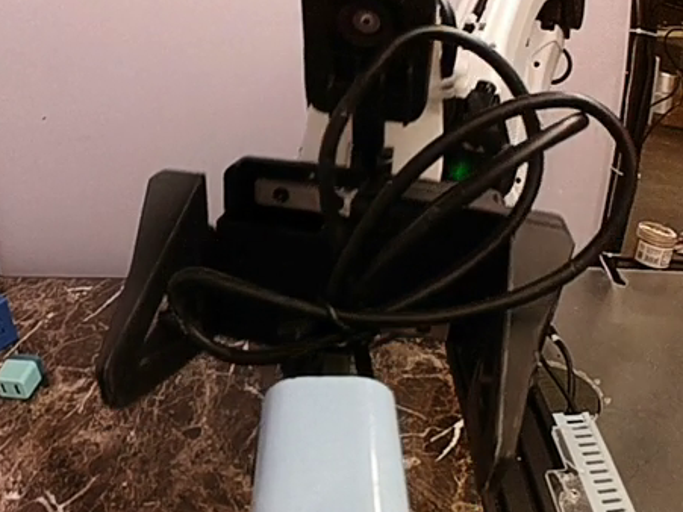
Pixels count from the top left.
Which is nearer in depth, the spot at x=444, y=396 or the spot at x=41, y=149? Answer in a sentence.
Comparing how far the spot at x=444, y=396 and the spot at x=41, y=149 are from the camera, the nearer is the spot at x=444, y=396.
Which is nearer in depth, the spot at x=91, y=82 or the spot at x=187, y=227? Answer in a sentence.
Comparing how far the spot at x=91, y=82 and the spot at x=187, y=227 are from the camera, the nearer is the spot at x=187, y=227.
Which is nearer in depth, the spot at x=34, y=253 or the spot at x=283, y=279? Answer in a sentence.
Comparing how far the spot at x=34, y=253 and the spot at x=283, y=279 are from the camera, the nearer is the spot at x=283, y=279.
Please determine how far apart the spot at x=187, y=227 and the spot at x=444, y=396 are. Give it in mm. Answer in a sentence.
The spot at x=444, y=396 lies at a distance from the spot at x=187, y=227 of about 382 mm.
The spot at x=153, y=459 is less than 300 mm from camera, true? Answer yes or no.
no
